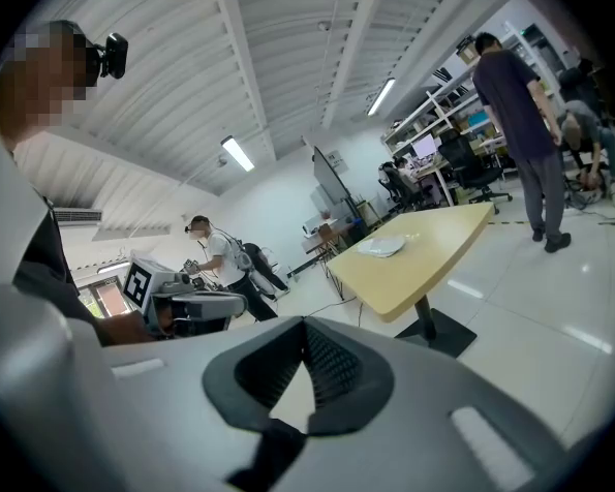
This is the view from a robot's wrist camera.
* **est. distance the surface at <251, 186> to the surface at <327, 189>:** 2.0 m
* **shallower of the surface at <359, 323> and the surface at <404, 172>:** the surface at <359, 323>
* **the surface at <310, 259> depth value:** 3.9 m
